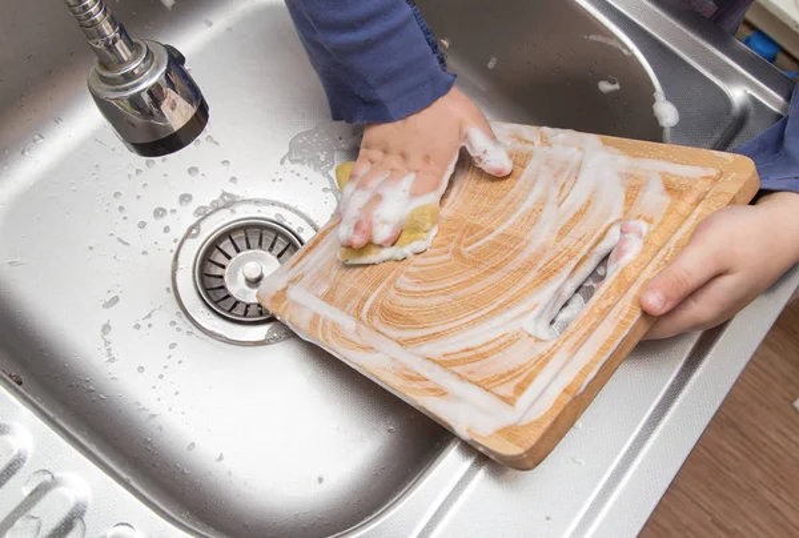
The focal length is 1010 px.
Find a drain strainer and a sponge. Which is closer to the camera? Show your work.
Drain strainer: pixel (236, 268), depth ≈ 76.8 cm
Sponge: pixel (406, 239), depth ≈ 65.7 cm
Comparison: 65.7 < 76.8
Closer to the camera: sponge
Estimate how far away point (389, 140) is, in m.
0.686
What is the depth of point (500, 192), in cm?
66.0
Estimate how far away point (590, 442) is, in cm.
60.5
